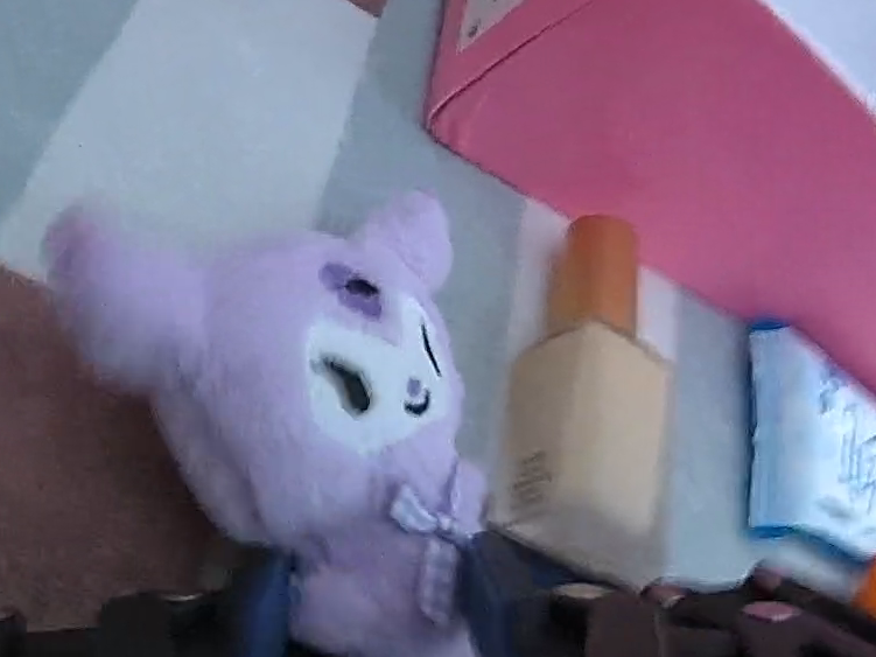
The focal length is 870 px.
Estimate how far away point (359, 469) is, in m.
0.139
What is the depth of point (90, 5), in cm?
20.4
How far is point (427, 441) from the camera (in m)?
0.148
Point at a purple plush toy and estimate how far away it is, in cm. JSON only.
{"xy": [328, 403], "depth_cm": 13.9}
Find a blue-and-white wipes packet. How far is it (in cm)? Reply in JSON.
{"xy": [818, 449], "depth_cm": 28.0}
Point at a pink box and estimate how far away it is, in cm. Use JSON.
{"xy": [736, 135], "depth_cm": 21.8}
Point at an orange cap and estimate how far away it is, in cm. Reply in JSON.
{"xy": [598, 275], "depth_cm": 23.9}
